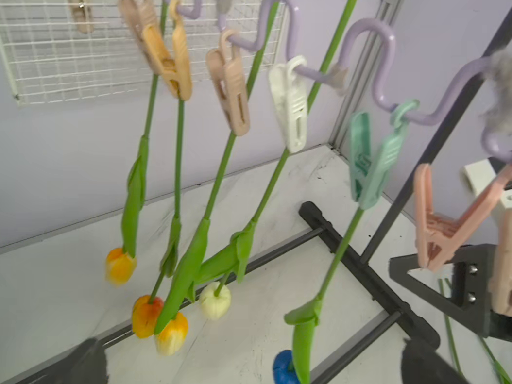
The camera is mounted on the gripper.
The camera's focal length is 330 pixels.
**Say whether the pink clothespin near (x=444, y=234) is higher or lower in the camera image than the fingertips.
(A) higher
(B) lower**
(A) higher

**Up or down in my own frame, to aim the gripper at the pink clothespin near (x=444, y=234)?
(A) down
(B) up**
(A) down

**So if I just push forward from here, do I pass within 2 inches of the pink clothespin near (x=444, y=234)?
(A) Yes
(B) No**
(B) No

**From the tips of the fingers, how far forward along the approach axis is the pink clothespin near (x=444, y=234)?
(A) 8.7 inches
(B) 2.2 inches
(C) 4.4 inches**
(C) 4.4 inches

